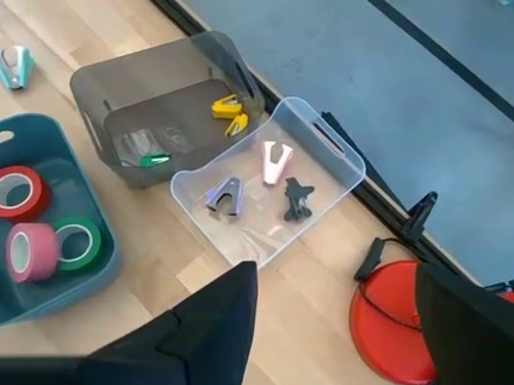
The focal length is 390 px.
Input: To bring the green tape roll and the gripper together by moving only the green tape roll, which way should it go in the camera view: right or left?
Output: right
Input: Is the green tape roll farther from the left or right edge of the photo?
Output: right
